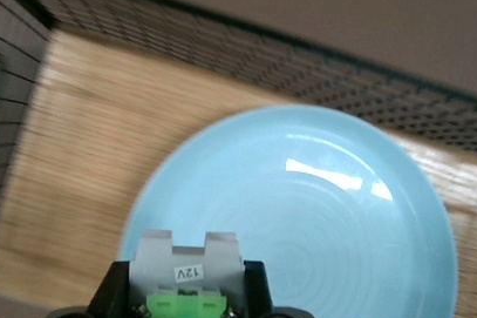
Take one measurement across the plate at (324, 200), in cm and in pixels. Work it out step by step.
Actual size ≈ 16.4 cm
Opposite edges: (166, 159), (456, 271)
Size in pixels = sqrt((456 - 166)^2 + (271 - 159)^2) = 311 px
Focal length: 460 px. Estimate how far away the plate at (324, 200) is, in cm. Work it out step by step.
Depth = focal length * actual size / size in pixels = 460 * 16.4 / 311 = 24.3 cm
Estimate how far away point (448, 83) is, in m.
0.429
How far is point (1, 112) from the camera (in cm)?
23.0
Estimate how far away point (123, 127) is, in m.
0.251
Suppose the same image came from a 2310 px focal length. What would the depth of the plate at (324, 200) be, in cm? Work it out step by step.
Depth = focal length * actual size / size in pixels = 2310 * 16.4 / 311 = 121.8 cm
